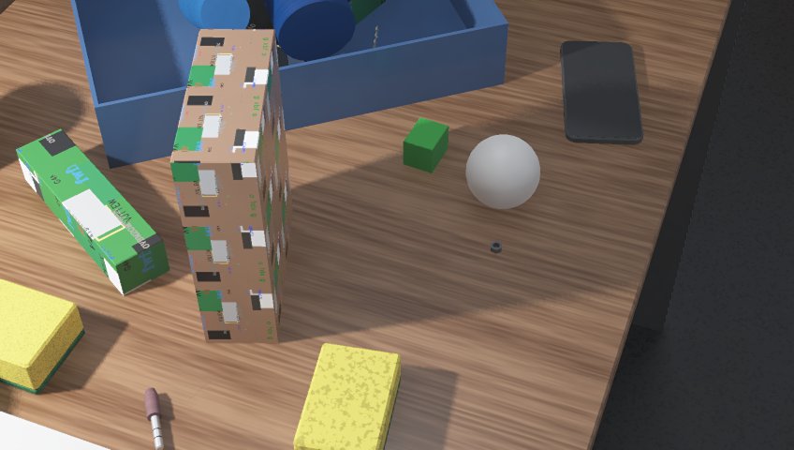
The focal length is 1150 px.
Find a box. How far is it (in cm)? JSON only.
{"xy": [235, 184], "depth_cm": 81.4}
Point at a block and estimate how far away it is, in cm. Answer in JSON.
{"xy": [425, 144], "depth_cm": 106.6}
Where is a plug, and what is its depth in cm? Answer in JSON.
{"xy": [154, 415], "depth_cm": 88.4}
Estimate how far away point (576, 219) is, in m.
1.040
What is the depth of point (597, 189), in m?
1.066
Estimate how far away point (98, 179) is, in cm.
102.3
